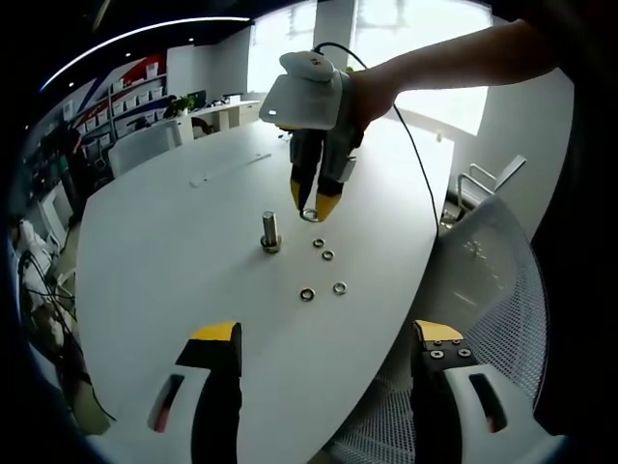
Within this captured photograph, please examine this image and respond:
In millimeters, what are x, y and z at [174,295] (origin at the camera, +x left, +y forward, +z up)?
(216, 235, -86)

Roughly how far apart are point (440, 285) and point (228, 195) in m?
0.478

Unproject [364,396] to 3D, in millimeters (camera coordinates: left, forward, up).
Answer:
(-48, 170, -176)

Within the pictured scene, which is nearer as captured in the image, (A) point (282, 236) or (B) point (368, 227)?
(A) point (282, 236)

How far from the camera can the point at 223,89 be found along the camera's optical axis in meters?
3.205

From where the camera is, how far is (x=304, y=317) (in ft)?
0.794

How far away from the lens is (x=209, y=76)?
3.055m

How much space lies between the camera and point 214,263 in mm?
290

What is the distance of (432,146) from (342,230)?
1126mm

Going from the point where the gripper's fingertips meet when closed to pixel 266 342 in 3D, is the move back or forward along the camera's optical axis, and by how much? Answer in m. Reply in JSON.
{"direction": "forward", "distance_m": 0.096}

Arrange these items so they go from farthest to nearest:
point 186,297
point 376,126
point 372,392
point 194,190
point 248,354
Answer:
point 376,126 > point 194,190 > point 186,297 > point 248,354 > point 372,392

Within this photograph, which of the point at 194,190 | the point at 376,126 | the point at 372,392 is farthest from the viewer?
the point at 376,126

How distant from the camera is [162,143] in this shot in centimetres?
76.4

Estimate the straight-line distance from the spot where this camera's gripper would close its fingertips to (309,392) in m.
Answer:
0.123

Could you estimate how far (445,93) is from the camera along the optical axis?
1577mm

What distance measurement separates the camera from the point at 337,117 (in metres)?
0.175

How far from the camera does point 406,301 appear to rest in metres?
0.270

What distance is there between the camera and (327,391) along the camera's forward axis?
17.4 centimetres

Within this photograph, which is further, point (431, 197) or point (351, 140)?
point (431, 197)

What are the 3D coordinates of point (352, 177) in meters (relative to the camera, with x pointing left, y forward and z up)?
(-0.090, 0.554, 0.166)

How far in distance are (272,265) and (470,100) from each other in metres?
2.608

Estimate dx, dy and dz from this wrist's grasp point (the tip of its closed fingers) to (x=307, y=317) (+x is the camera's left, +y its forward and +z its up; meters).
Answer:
(0.020, 0.127, -0.043)

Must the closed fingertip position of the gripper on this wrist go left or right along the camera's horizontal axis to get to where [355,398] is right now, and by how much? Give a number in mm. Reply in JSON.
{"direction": "right", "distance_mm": 34}

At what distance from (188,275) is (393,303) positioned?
310 mm

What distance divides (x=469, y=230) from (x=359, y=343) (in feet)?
0.956

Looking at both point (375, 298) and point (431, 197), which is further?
point (431, 197)
